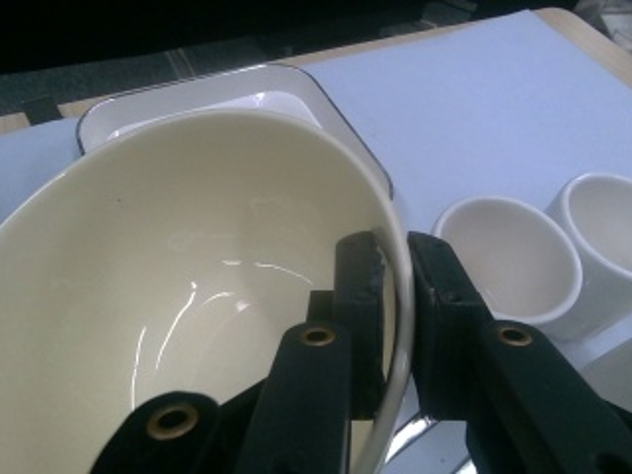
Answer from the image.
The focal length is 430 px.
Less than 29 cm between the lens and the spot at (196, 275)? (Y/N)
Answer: Y
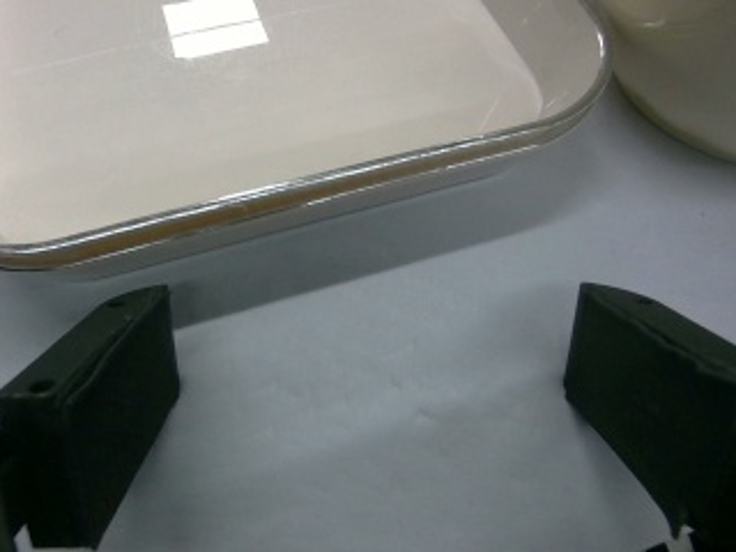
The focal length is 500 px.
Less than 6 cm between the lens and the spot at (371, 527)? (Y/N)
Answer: N
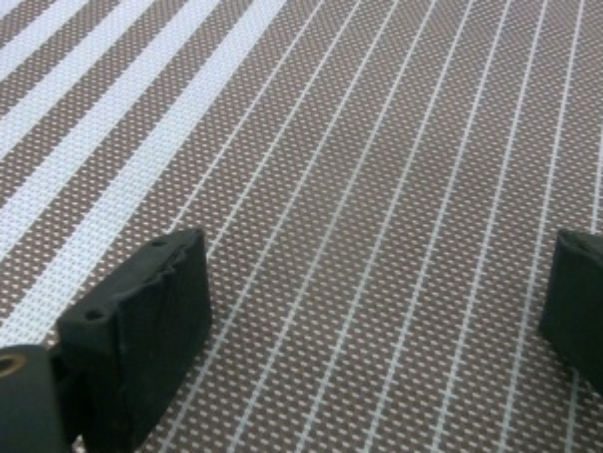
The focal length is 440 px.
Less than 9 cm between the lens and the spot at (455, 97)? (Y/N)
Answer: N
